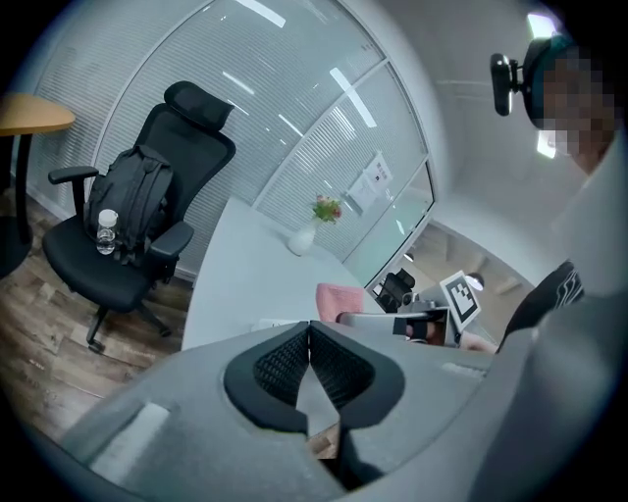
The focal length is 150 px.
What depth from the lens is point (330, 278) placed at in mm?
723

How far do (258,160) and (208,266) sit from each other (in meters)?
0.788

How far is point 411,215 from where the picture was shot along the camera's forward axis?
1873mm

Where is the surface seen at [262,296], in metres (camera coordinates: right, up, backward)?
(-0.108, -0.107, -0.305)

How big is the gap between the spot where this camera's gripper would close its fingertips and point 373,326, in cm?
7.8

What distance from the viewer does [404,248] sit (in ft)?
6.866

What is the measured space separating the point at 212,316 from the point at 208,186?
0.857 metres

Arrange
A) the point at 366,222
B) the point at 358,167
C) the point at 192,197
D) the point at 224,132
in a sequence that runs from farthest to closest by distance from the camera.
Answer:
the point at 366,222, the point at 358,167, the point at 224,132, the point at 192,197

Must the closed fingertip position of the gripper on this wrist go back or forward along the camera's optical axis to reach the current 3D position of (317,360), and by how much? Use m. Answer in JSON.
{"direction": "back", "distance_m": 0.020}

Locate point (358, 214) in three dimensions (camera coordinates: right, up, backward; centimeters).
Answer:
(44.0, 31.5, -134.4)

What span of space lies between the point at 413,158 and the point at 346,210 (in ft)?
3.435

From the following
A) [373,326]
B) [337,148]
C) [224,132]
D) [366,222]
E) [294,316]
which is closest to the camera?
[373,326]

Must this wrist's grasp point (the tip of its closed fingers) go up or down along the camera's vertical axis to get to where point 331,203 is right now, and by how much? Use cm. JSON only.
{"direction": "up", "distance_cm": 24.0}

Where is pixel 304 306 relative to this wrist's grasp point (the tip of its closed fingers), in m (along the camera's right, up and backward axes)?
(-0.028, -0.105, -0.270)

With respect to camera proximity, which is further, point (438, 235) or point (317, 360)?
point (438, 235)

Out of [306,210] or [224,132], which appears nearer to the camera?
[224,132]

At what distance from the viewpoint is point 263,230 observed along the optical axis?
67.7 cm

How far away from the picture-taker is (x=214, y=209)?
0.810 m

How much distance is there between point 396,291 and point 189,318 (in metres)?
2.287

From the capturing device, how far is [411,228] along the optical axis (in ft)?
6.694

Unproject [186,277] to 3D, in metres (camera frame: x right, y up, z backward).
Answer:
(-0.954, -0.234, -0.921)

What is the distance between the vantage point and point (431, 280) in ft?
14.643

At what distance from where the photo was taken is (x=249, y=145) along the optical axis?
730 millimetres

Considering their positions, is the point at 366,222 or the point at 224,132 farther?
the point at 366,222

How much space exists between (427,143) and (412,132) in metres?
0.311

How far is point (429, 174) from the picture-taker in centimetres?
160.6

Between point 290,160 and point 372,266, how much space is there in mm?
1648
